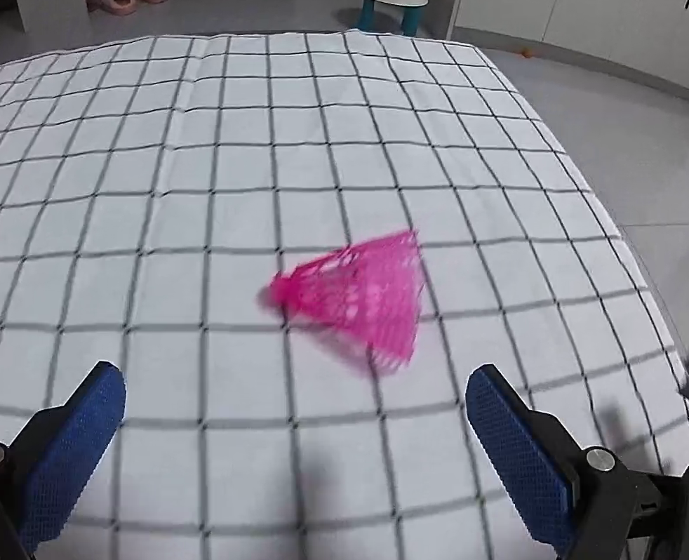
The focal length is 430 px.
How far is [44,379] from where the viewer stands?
16.6cm

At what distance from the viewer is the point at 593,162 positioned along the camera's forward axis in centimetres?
112.0

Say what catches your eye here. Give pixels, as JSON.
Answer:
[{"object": "pink mesh cone", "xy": [360, 300]}]

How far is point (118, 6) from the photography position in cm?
136.3

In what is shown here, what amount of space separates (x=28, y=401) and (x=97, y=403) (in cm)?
11.8

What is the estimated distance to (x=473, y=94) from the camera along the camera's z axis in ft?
1.178

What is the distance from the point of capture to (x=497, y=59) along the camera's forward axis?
1427 mm

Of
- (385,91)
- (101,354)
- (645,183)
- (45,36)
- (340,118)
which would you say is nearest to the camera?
(101,354)

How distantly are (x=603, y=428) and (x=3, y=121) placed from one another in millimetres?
491

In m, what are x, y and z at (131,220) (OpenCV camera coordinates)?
(-0.123, -0.034, 0.227)

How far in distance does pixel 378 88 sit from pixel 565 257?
20.7 centimetres

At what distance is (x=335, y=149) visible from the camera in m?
0.285

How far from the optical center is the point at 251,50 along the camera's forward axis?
36.0 cm

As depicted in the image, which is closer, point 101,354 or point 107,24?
point 101,354

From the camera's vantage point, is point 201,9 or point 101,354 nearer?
point 101,354

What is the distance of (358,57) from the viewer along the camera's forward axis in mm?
370

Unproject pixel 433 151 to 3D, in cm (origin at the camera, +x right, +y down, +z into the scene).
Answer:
(6.6, -9.1, 29.8)

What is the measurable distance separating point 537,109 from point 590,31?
0.654 m
